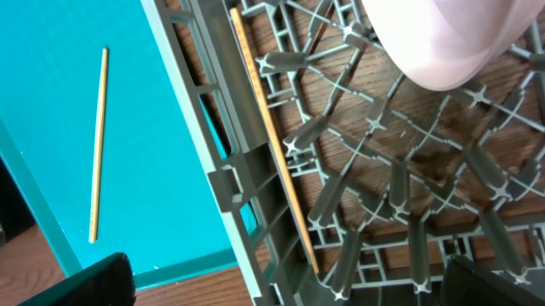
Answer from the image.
Input: To get the teal tray at (44,13) over to the grey rack at (363,299), would it have to go right or left in the image?
Output: right
Input: The grey rack at (363,299) stays where it is. Does the teal tray at (44,13) need to move up or down in the image to get there?
Output: down
Input: Is advancing the gripper 30 centimetres too little to take its fingertips up to the grey rack at (363,299)?
Output: no
